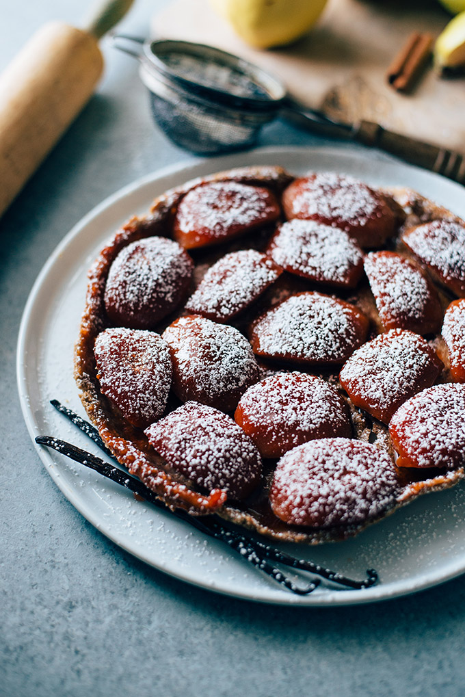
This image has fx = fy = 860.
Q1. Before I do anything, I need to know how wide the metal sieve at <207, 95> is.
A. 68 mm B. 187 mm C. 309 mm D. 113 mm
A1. A. 68 mm

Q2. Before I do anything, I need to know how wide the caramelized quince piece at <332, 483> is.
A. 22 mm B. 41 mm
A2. B. 41 mm

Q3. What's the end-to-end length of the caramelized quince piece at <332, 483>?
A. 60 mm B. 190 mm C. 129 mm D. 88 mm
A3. A. 60 mm

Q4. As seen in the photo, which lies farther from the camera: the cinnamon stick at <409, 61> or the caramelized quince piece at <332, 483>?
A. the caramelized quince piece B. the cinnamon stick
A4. B. the cinnamon stick

